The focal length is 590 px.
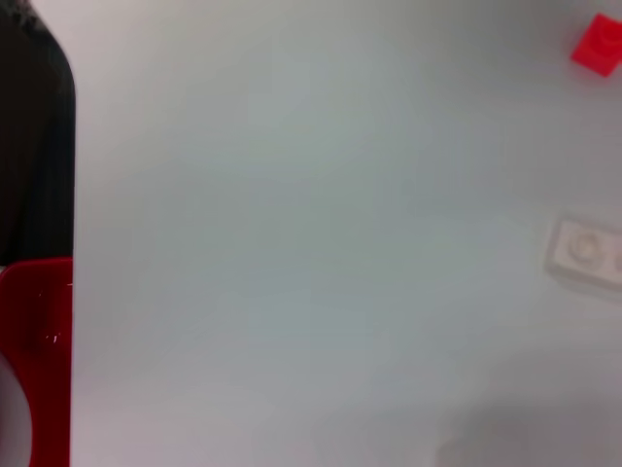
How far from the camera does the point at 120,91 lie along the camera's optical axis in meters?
0.223

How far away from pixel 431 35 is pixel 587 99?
61 mm

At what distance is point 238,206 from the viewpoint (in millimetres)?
211

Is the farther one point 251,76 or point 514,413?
point 251,76

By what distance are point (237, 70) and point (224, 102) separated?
14mm

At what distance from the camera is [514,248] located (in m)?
0.205

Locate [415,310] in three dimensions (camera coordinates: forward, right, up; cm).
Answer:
(20.1, 3.4, -2.5)

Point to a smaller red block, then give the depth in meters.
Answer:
[595, 44], 0.212 meters

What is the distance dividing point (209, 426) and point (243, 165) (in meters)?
0.091

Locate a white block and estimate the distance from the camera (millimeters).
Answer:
(583, 251), 199 millimeters

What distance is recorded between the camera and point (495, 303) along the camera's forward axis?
201 millimetres

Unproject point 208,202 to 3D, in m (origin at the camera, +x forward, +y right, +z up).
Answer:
(0.212, -0.039, 0.012)

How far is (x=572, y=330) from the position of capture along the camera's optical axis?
0.198m

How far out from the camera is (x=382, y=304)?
202 mm

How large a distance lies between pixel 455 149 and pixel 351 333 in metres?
0.076

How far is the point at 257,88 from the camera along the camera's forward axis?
0.222 m

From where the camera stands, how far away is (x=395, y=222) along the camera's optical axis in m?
0.208

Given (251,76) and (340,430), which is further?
(251,76)
